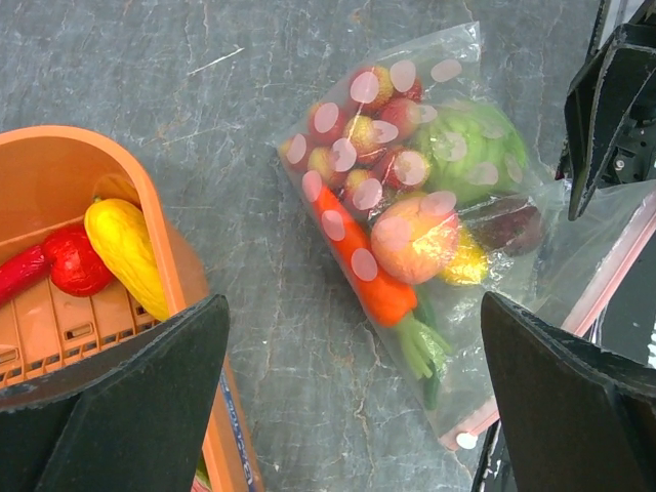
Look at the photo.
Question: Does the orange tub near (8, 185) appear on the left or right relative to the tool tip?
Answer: Left, I think.

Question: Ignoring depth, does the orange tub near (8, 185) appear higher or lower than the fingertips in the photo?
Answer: The orange tub near (8, 185) is higher in the photo.

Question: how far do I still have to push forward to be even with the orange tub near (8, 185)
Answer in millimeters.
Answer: Close to 147 mm.

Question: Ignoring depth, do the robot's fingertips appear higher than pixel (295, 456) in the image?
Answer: Yes.

